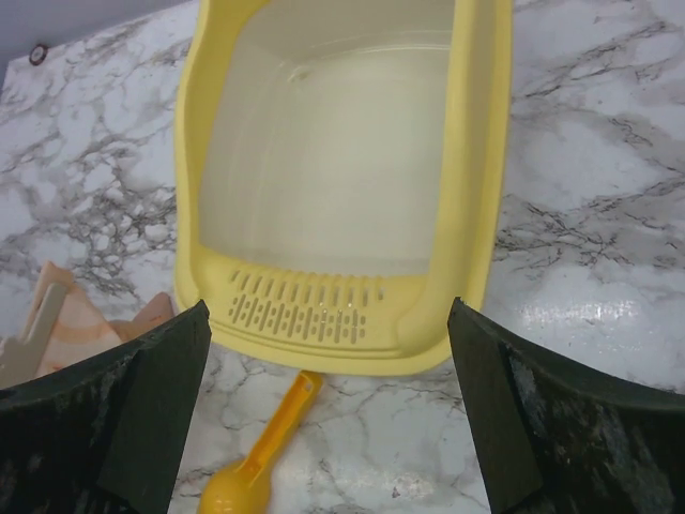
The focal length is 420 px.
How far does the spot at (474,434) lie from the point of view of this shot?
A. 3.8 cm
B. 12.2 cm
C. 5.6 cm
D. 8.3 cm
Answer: B
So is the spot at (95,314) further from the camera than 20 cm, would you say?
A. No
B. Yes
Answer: B
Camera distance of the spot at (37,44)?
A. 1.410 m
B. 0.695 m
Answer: B
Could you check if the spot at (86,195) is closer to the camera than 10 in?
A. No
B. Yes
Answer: A
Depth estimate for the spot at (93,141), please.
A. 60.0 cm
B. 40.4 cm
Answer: A
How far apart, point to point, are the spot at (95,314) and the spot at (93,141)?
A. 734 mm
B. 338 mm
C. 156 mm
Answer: B
